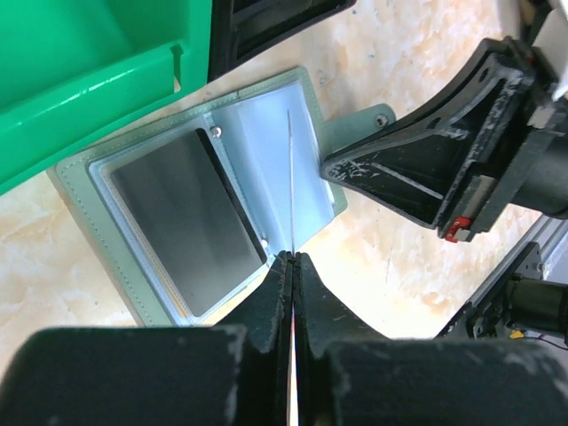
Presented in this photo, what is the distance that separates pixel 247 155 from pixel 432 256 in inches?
9.04

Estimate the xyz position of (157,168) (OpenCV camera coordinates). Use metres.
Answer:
(-0.062, -0.022, 0.190)

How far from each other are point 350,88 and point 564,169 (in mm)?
148

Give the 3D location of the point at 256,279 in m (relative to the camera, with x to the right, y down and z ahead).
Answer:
(-0.016, 0.039, 0.228)

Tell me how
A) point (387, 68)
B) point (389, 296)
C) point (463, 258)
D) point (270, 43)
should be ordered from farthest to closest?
1. point (463, 258)
2. point (389, 296)
3. point (387, 68)
4. point (270, 43)

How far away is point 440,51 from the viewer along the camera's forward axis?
0.353 metres

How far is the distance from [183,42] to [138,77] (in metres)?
0.022

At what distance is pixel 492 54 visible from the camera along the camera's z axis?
0.589 feet

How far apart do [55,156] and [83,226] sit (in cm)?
4.7

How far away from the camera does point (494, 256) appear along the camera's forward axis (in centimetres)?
45.3

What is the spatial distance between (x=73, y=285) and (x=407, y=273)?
10.47 inches

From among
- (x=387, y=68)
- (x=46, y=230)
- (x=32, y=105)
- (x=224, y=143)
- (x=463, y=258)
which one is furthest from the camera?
(x=463, y=258)

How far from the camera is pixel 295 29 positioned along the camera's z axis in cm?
20.3

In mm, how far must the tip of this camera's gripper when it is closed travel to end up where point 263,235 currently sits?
83

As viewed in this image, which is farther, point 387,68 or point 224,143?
point 387,68

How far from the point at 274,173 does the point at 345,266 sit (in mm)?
100

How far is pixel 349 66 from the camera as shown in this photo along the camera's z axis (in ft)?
0.915

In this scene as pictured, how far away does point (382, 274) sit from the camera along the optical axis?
31.9cm

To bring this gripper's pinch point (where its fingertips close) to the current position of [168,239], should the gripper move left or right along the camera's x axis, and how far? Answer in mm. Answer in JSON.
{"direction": "left", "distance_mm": 63}

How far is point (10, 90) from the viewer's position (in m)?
0.155

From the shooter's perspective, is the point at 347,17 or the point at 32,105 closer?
the point at 32,105

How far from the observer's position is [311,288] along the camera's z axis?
10.5 cm

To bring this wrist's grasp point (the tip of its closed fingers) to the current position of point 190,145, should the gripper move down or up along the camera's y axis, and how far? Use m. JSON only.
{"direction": "up", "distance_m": 0.054}

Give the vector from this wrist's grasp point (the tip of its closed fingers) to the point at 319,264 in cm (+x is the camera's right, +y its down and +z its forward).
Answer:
(2.2, 1.7, 12.4)

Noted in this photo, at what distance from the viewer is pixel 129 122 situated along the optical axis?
156 millimetres

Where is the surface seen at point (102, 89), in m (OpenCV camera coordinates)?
(-0.065, -0.045, 0.139)

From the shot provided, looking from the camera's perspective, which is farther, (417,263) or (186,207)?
(417,263)
